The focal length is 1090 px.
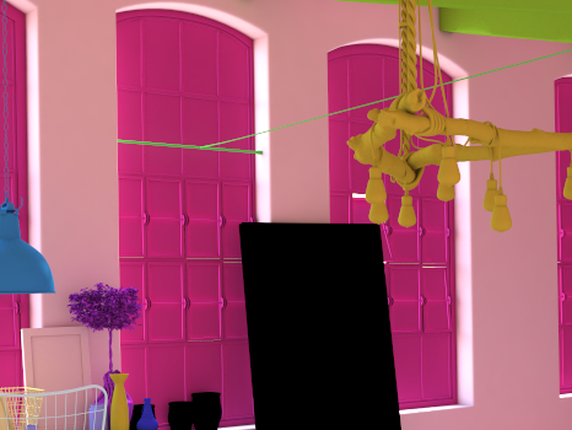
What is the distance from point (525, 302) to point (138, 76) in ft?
13.2

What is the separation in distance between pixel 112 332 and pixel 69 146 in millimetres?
1243

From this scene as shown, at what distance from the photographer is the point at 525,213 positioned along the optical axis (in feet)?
31.5

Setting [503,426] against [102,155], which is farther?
[503,426]

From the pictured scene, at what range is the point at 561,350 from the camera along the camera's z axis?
10.1m

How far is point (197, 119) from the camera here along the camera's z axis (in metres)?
7.98

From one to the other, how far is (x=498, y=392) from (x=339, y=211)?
2182 mm

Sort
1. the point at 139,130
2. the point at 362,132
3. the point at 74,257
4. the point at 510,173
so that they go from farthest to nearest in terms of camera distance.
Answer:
the point at 510,173, the point at 362,132, the point at 139,130, the point at 74,257

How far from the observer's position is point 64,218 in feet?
23.3

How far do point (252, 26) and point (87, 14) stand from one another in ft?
4.31

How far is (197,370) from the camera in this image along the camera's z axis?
7820 millimetres

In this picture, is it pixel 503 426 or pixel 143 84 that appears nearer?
pixel 143 84

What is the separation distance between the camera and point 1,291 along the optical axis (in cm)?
593

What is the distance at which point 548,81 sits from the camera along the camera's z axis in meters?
9.88

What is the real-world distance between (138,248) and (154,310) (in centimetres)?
45

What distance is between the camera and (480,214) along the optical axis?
9274mm

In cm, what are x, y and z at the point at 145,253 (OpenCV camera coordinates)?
(-98, 27, 764)

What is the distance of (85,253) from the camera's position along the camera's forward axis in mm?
7154

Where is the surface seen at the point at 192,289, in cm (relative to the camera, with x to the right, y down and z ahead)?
(-67, 54, 784)

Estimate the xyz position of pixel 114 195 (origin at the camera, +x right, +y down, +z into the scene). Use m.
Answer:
(-1.14, -0.12, 7.31)

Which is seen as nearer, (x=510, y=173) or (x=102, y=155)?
(x=102, y=155)

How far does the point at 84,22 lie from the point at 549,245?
470 cm

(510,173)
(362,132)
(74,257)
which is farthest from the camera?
(510,173)
